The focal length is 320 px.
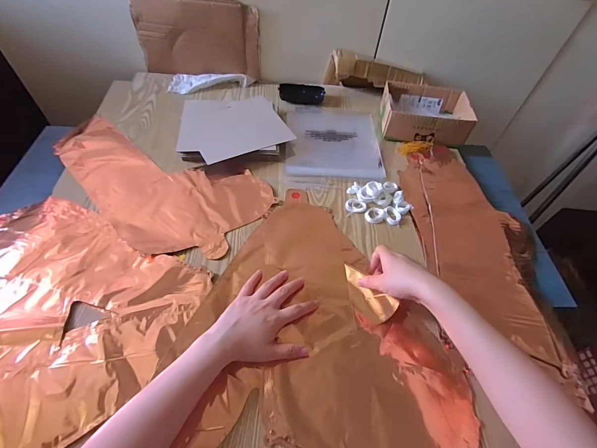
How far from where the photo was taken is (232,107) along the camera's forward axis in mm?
701

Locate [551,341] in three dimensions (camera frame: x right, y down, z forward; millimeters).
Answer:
(372, 173, 465)

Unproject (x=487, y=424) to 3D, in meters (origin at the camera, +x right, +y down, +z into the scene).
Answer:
(0.234, 0.249, 0.391)

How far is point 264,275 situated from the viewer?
49.8cm

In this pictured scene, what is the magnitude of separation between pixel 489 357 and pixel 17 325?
0.588 m

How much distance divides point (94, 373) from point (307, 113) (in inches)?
25.31

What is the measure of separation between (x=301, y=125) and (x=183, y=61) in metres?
0.357

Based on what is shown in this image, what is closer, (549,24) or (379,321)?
(379,321)

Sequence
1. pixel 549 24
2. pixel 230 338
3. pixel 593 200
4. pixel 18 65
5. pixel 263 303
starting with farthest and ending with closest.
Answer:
pixel 593 200, pixel 18 65, pixel 549 24, pixel 263 303, pixel 230 338

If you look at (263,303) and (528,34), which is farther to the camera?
(528,34)

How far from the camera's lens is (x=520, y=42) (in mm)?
816

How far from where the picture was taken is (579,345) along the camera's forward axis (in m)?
0.788

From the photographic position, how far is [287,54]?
796 millimetres

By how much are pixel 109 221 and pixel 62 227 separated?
0.229 feet

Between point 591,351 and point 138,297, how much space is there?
1054 millimetres

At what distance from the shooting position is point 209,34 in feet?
2.433

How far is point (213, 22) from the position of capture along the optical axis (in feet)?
2.368

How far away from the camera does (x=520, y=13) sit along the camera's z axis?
76.8 centimetres

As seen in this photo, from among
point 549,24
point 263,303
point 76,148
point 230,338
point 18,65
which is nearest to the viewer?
point 230,338

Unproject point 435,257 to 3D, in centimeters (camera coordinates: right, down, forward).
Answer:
(23.2, 5.8, 53.5)

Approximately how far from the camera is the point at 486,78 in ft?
2.939

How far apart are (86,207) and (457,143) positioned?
2.464ft

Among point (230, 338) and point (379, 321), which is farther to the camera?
point (379, 321)
